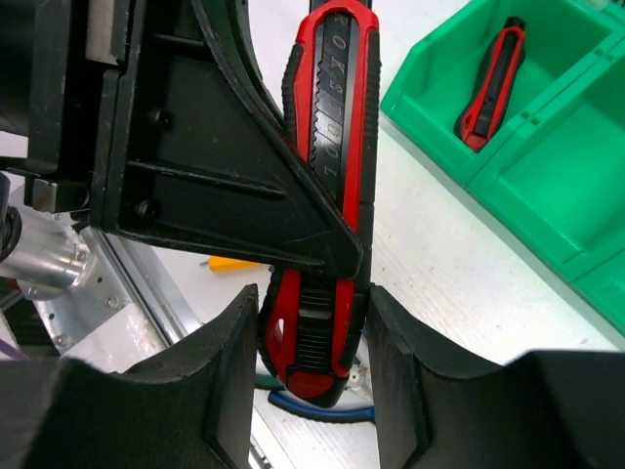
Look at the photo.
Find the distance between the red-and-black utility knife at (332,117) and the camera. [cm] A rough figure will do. 13 centimeters
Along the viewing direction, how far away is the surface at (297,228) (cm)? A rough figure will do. 13 centimeters
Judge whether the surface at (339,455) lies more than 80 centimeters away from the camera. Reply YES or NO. NO
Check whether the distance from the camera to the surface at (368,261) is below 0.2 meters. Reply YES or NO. YES
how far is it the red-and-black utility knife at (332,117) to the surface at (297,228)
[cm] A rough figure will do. 4 centimeters
